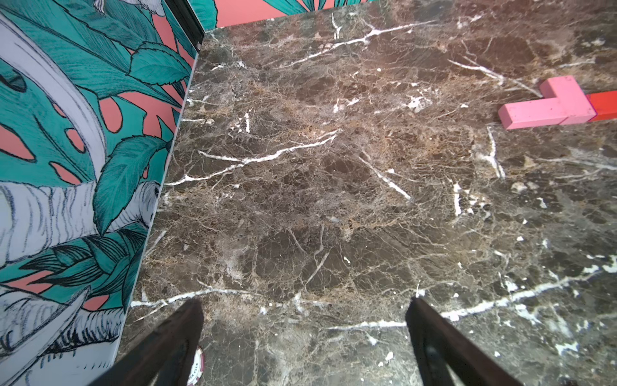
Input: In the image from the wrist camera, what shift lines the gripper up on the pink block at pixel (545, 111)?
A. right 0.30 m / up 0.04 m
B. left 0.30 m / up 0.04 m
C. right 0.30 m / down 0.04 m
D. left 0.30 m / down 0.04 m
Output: A
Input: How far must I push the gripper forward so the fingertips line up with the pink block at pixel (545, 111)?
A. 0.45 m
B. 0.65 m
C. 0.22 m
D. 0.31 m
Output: C
